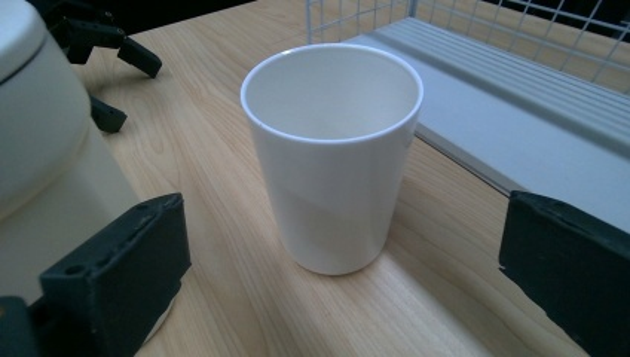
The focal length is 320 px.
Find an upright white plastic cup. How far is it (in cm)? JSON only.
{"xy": [335, 156], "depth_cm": 11.1}
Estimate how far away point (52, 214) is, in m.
0.100
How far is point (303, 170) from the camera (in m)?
0.120
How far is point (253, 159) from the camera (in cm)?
25.1
